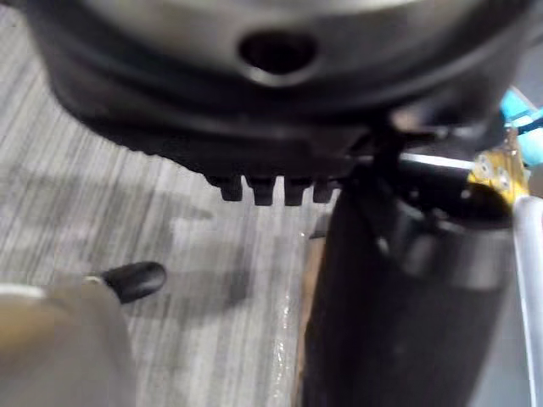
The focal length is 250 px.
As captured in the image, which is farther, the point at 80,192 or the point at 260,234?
the point at 260,234

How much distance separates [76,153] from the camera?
0.525m

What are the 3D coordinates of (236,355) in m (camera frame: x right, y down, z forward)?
(-0.114, 0.335, 0.611)

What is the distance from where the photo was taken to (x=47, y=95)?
0.517m

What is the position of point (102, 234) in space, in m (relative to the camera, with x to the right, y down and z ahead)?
(-0.376, 0.037, 0.525)

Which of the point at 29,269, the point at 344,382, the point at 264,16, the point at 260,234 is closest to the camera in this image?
the point at 264,16

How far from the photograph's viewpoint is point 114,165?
1.803 feet

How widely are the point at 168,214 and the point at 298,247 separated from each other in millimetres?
357

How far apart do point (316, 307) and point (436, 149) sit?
51mm

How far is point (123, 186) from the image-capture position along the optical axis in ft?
1.806

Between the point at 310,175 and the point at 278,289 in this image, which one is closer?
the point at 310,175

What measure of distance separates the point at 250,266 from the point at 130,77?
25.09 inches

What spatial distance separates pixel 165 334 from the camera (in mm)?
546

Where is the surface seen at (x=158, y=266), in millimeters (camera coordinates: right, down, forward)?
(-273, 109, 552)

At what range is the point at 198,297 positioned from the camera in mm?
587

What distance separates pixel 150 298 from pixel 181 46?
1.990 feet

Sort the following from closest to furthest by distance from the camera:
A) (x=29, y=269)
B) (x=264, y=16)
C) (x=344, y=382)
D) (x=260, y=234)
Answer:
(x=264, y=16)
(x=344, y=382)
(x=29, y=269)
(x=260, y=234)

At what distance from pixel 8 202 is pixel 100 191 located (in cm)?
15.1

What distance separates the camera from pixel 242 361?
0.615 m

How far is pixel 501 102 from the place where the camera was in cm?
5.0

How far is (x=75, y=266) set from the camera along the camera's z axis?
1.643 ft

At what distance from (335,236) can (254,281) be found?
61.8cm

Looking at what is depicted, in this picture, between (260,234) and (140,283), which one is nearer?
(140,283)
